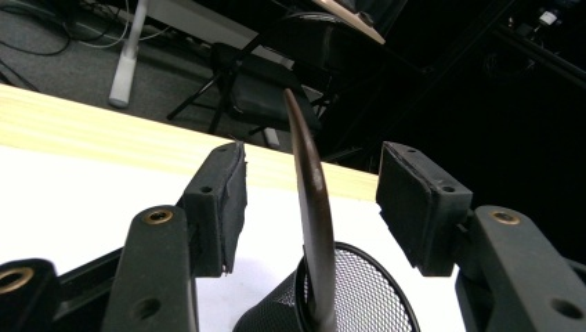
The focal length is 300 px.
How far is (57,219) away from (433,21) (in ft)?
4.10

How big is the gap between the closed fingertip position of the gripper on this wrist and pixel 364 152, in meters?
1.35

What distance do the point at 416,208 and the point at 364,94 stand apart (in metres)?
1.32

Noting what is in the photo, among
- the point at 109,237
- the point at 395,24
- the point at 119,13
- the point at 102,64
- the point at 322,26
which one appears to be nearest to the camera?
the point at 109,237

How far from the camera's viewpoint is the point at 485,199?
42.39 inches

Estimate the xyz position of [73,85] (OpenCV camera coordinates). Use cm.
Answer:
(-88.1, -32.6, 119.7)

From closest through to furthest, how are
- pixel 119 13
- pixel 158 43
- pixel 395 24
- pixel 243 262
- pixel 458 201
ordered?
pixel 458 201 < pixel 243 262 < pixel 395 24 < pixel 119 13 < pixel 158 43

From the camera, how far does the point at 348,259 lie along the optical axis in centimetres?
20.4

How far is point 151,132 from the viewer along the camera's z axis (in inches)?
13.49

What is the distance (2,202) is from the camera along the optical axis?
199mm

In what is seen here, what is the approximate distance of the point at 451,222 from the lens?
79mm

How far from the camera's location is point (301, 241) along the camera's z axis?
1.073 feet

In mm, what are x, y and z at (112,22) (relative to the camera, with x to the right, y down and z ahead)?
(-959, -762, 1583)

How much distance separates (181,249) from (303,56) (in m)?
0.92

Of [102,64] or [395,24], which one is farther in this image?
[102,64]

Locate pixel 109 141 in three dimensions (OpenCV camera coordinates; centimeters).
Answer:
(-18.5, -2.4, 30.1)

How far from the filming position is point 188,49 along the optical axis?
187.6cm

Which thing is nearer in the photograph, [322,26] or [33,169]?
[33,169]

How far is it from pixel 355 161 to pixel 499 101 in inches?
24.20

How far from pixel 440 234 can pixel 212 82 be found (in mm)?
1036

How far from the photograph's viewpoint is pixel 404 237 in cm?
9.5

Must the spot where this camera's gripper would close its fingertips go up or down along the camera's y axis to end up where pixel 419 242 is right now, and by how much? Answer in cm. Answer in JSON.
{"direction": "down", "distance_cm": 2.0}

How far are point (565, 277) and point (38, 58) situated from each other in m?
1.62

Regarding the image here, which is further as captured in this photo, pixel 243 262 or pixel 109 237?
pixel 243 262

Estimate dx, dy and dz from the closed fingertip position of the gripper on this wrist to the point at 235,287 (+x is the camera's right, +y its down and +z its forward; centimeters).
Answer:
(-5.8, 9.9, 13.8)

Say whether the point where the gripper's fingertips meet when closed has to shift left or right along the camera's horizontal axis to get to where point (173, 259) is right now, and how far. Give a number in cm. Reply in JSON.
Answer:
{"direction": "left", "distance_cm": 3.3}

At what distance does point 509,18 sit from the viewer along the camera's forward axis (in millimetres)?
1046
